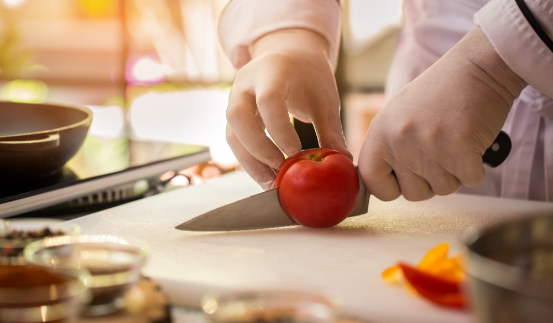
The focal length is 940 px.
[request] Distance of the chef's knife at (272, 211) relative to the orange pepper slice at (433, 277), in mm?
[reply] 231 mm
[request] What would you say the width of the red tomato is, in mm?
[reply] 71 mm
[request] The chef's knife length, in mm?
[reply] 310 mm
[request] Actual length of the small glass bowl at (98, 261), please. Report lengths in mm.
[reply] 75 mm
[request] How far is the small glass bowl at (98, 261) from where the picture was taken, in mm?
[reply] 619 mm
